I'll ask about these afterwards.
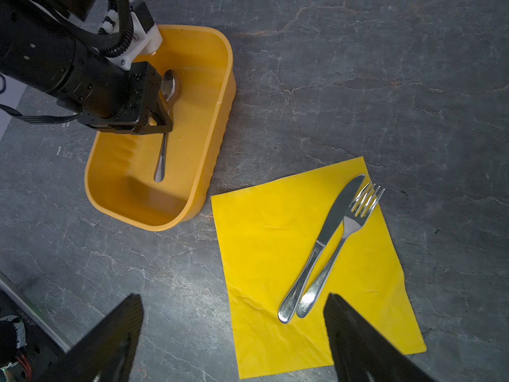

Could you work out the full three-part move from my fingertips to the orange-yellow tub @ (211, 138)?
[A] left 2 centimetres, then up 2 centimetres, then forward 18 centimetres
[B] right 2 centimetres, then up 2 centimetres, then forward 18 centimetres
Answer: A
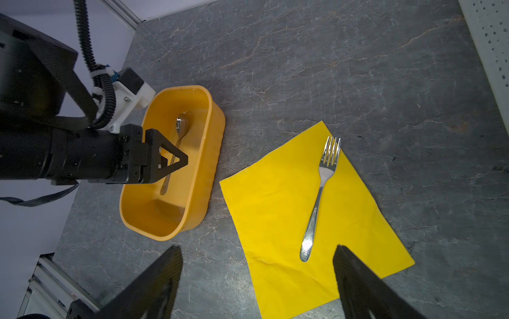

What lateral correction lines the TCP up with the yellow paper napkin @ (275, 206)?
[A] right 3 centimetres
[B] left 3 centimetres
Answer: A
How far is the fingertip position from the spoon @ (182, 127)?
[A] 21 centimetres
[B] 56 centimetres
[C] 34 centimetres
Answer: C
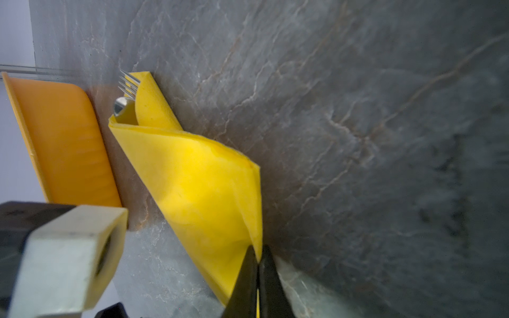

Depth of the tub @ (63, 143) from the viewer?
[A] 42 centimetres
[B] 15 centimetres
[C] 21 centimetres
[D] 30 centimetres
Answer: C
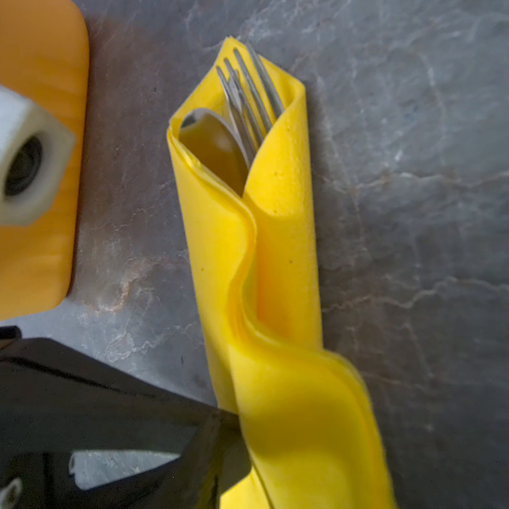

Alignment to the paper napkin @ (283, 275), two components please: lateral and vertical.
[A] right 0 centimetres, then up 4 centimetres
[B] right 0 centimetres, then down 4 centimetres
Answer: A
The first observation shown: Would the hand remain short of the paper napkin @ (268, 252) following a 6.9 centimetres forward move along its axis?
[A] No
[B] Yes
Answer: B
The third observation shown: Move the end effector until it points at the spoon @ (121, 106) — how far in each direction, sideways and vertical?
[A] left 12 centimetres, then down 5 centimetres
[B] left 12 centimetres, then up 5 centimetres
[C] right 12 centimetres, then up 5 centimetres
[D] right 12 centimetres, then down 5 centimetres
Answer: B
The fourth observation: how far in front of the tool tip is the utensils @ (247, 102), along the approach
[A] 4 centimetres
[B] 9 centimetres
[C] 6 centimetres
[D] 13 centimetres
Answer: C
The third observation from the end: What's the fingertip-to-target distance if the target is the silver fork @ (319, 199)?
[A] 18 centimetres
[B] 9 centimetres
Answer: A
